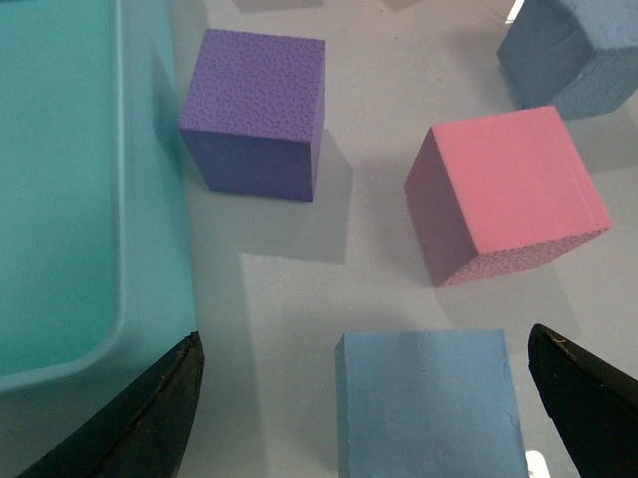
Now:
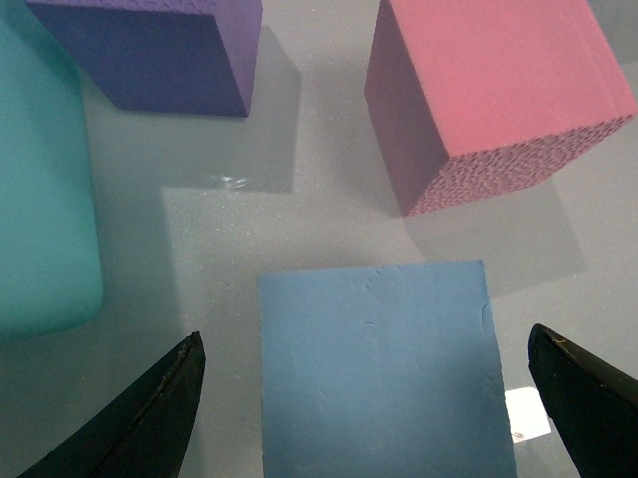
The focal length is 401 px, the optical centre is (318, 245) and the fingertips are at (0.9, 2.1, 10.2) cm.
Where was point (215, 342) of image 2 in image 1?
[287, 383]
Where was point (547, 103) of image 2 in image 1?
[547, 217]
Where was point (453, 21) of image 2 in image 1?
[480, 155]
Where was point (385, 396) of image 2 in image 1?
[435, 425]
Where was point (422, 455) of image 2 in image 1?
[461, 469]
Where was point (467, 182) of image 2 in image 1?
[488, 266]
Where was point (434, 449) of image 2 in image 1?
[470, 465]
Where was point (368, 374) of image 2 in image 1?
[423, 409]
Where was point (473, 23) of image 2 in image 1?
[494, 157]
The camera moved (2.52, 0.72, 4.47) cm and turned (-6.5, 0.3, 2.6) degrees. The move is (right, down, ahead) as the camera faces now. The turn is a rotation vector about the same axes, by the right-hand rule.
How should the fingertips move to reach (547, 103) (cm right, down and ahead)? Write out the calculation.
In image 1: (547, 217)
Lens distortion: small
Corrected for the turn = (547, 217) rotated by (6.5, -0.3, -2.6) degrees = (545, 160)
Parallax in y = 160 - 103 = 57 px
Pixels from centre = 160 - 245 = -85 px
Depth = (focal length × move down - pixels from centre × move ahead) / parallax = (401 × 0.72 - (-85) × 4.47) / 57 = (288.72 - (-379.95)) / 57 = 668.67 / 57 = 11.7 cm
Right of the camera = (x - centre x) × depth / focal length = (547 - 318) × 11.7 / 401 = 6.7 cm
Down from the camera = (y - centre y) × depth / focal length = (103 - 245) × 11.7 / 401 = -4.1 cm
From the fingertips = (right, down, depth) - fingertips = (6.7, -4.1, 11.7) - (0.9, 2.1, 10.2) = (5.8, -6.2, 1.5) cm
If I closed now, would that point be between the fingertips? no
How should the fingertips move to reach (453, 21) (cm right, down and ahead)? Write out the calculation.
In image 1: (480, 155)
Lens distortion: small
Corrected for the turn = (480, 155) rotated by (6.5, -0.3, -2.6) degrees = (478, 98)
Parallax in y = 98 - 21 = 77 px
Pixels from centre = 98 - 245 = -147 px
Depth = (focal length × move down - pixels from centre × move ahead) / parallax = (401 × 0.72 - (-147) × 4.47) / 77 = (288.72 - (-657.09)) / 77 = 945.81 / 77 = 12.3 cm
Right of the camera = (x - centre x) × depth / focal length = (453 - 318) × 12.3 / 401 = 4.1 cm
Down from the camera = (y - centre y) × depth / focal length = (21 - 245) × 12.3 / 401 = -6.9 cm
From the fingertips = (right, down, depth) - fingertips = (4.1, -6.9, 12.3) - (0.9, 2.1, 10.2) = (3.2, -9.0, 2.1) cm
If I closed now, would that point be between the fingertips? no
